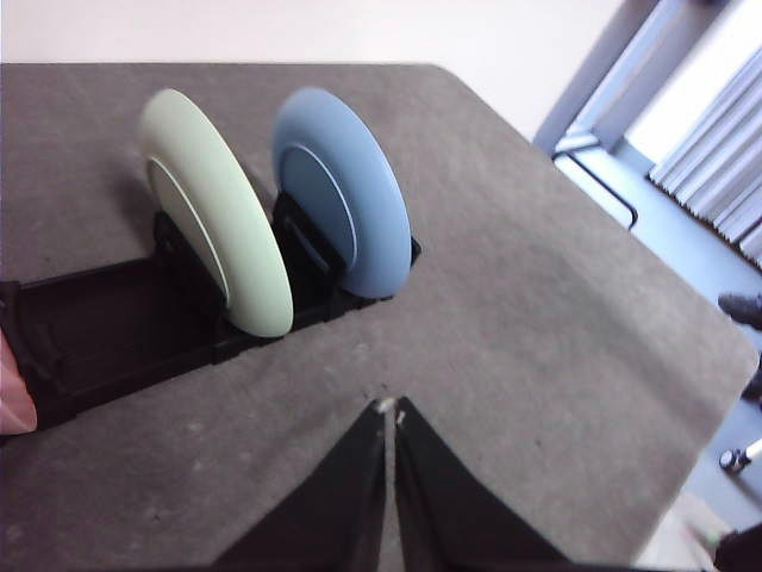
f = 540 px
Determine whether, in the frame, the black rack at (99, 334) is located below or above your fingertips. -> above
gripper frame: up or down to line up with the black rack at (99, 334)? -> down
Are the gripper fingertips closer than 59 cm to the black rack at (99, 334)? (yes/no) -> yes
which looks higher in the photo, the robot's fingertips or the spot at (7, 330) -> the spot at (7, 330)
